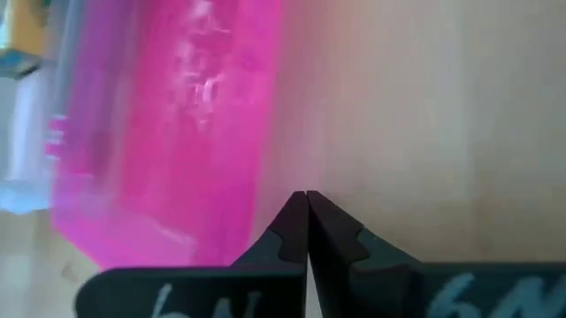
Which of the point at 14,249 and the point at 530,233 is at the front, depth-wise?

The point at 530,233.

